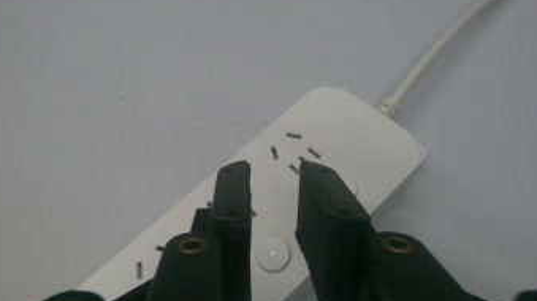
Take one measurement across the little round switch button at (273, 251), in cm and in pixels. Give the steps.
Real span ≈ 1.4 cm
Edge pixels: (273, 238), (273, 271)
Span in the image = 271 − 238 = 33 px
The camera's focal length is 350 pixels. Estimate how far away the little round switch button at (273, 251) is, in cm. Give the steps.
Depth = focal length × real span ÷ span in the image = 350 × 1.4 ÷ 33 = 14.8 cm
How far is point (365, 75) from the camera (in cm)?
22.1
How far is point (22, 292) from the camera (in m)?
0.191
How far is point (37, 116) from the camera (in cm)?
25.1
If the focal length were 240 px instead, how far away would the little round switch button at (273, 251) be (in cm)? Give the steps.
Depth = focal length × real span ÷ span in the image = 240 × 1.4 ÷ 33 = 10.2 cm
